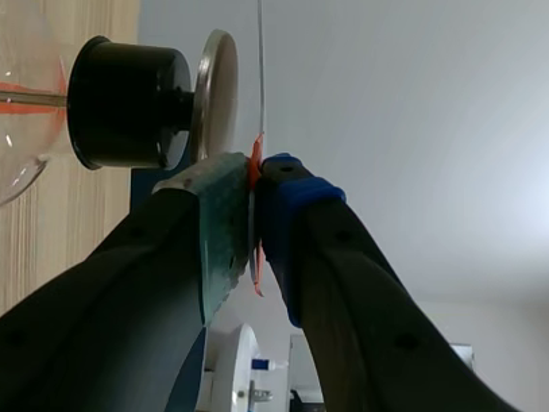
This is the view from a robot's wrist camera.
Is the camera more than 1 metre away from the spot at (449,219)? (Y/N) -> Y.
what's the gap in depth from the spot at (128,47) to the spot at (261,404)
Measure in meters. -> 2.40
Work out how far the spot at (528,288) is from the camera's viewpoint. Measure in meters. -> 2.46
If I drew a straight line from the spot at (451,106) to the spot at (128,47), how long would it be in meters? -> 1.35
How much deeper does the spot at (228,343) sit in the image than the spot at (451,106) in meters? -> 0.95
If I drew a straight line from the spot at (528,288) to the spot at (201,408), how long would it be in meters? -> 1.58
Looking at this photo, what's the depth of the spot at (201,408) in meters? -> 2.29
